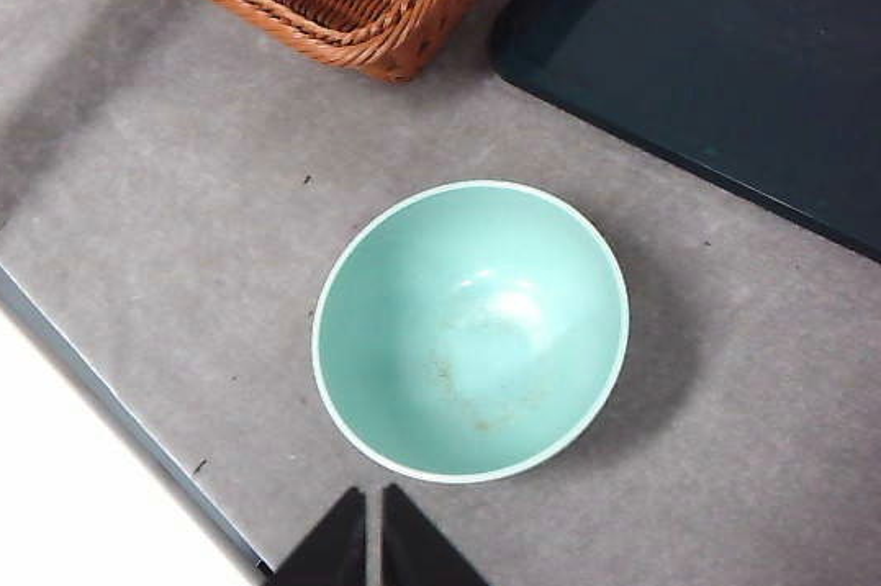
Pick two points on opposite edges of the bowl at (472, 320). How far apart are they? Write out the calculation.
Physical span ≈ 12.4 cm
Opposite edges: (313, 331), (627, 331)
Apparent span = 627 − 313 = 314 px
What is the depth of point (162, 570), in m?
0.347
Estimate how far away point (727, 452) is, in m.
0.281
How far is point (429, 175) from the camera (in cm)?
36.9
